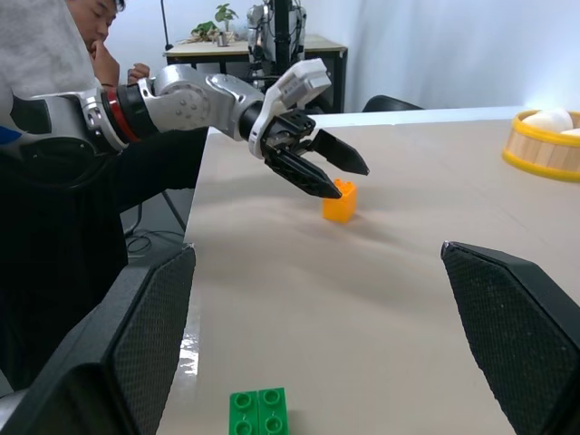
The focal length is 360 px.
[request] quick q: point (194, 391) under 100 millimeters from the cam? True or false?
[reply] False.
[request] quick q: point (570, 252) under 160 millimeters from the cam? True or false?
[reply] False.
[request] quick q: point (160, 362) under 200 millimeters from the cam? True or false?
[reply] True.
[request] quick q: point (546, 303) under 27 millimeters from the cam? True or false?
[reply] False.
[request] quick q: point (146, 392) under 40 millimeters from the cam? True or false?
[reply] False.
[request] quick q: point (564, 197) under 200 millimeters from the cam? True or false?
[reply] False.
